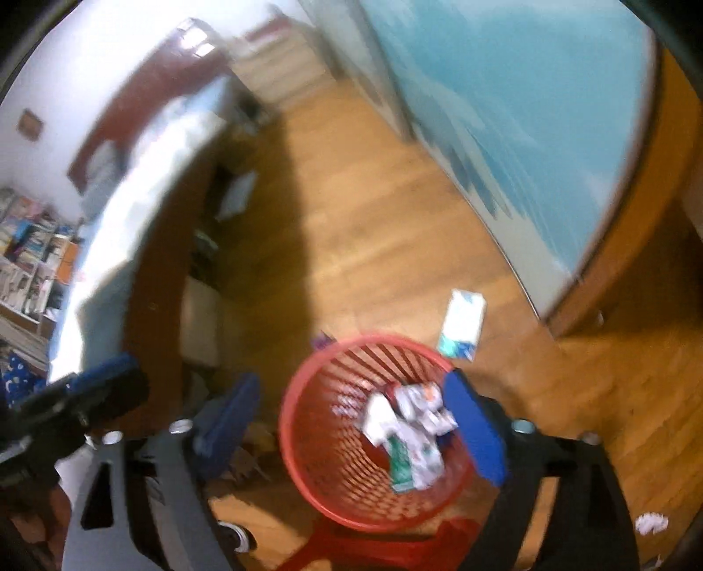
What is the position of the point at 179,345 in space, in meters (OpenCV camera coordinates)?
(-0.342, 0.087, 0.455)

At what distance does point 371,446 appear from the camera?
49.8 cm

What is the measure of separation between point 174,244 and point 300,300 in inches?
14.99

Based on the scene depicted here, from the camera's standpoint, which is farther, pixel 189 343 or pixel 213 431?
pixel 189 343

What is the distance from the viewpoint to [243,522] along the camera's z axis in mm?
562

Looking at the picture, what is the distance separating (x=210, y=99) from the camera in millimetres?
837

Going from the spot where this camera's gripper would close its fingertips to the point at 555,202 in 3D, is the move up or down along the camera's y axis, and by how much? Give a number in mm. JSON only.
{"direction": "up", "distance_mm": 173}

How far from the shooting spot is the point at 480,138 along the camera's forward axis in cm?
38.9

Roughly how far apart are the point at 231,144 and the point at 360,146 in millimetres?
745

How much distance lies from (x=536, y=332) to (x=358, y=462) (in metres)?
0.46

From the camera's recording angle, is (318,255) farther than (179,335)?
Yes

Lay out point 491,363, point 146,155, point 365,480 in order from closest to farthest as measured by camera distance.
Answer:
point 365,480 < point 491,363 < point 146,155

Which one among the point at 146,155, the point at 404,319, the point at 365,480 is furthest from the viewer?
the point at 146,155

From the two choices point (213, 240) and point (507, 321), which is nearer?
point (507, 321)

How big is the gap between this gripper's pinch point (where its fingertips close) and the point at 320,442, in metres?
0.36

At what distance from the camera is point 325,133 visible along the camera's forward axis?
1.08 metres

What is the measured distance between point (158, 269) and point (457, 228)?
2.327ft

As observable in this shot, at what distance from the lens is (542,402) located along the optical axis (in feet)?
1.39

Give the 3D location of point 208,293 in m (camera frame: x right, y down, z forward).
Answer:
(-0.503, -0.028, 0.863)

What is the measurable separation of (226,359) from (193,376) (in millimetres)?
133

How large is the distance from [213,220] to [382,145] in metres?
0.86

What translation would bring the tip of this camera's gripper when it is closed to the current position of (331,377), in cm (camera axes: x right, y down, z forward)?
(-3.3, 8.6, 29.3)

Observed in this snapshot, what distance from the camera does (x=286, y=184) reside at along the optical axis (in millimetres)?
1023

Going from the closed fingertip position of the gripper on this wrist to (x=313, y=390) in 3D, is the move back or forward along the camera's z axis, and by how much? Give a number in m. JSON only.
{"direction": "forward", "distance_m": 0.274}

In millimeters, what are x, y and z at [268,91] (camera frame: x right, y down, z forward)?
(-534, -1349, 1290)

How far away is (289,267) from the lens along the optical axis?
0.82 metres

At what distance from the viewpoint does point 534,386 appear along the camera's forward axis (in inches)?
17.51
